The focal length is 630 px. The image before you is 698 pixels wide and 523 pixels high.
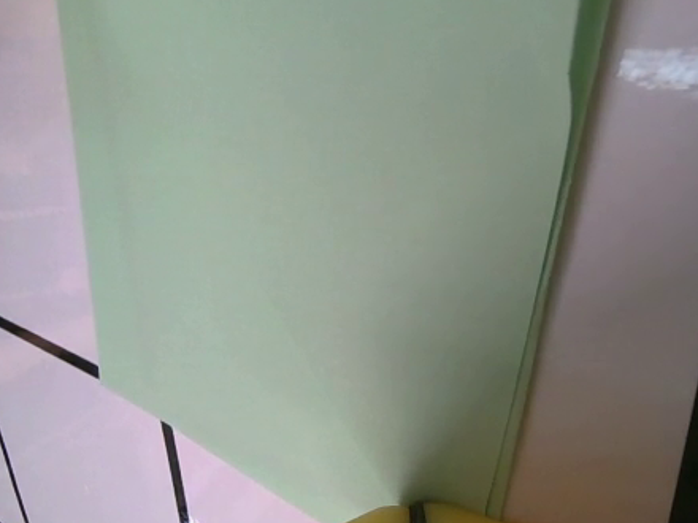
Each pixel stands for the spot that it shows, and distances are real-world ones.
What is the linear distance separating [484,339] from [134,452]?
105 millimetres

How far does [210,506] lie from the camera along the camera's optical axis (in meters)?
0.132

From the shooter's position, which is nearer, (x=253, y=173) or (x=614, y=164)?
(x=614, y=164)

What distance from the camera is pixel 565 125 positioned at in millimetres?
61

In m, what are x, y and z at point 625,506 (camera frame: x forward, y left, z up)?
(0.068, -0.032, -0.028)

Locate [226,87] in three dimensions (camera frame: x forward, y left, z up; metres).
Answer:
(0.092, 0.017, 0.024)

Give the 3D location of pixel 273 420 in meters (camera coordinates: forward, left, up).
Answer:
(0.108, 0.013, -0.027)

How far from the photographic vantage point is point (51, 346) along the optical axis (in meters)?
0.160

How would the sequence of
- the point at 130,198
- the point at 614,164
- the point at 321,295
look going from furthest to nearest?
the point at 130,198 → the point at 321,295 → the point at 614,164

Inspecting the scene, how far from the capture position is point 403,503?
0.092 meters

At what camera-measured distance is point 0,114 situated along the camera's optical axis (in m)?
0.139

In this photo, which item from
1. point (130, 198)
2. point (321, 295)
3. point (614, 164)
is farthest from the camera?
point (130, 198)

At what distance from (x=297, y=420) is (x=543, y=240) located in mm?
56

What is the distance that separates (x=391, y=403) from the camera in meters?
0.088

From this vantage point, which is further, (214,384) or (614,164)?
(214,384)

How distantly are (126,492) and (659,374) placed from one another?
13.9cm

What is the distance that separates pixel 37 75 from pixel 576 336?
10.9 cm

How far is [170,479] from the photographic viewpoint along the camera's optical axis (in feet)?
0.461

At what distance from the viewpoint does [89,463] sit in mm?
168

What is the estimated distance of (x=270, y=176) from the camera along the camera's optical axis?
91 mm

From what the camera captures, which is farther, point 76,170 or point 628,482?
point 76,170

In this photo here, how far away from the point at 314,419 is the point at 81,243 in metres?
0.065

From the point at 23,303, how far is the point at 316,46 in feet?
0.392
